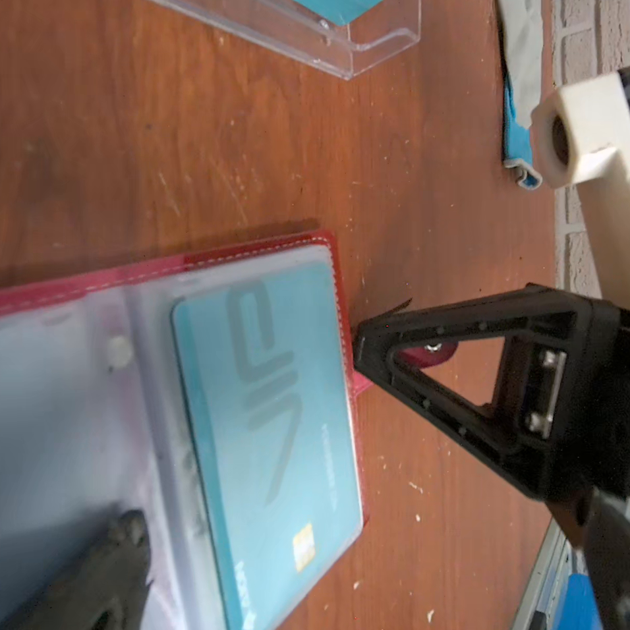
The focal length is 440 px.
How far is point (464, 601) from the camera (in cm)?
27.9
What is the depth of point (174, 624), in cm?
9.7
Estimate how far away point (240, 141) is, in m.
0.126
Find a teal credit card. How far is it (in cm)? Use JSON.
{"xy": [259, 331], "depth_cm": 11.6}
